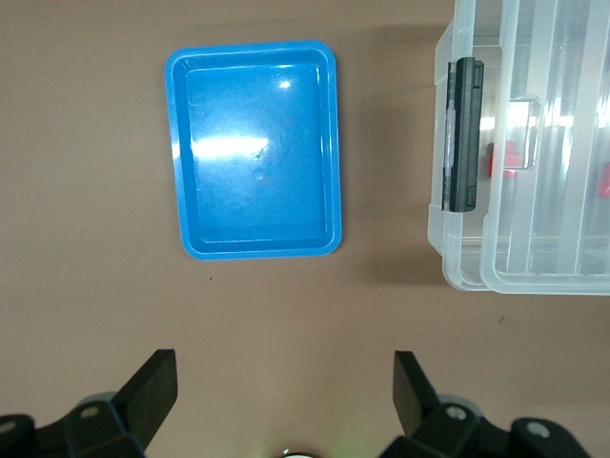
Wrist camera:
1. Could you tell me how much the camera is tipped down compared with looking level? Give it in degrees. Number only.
81
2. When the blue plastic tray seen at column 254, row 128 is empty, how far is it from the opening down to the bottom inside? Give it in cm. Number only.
3
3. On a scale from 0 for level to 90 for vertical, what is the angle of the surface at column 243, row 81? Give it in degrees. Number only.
0
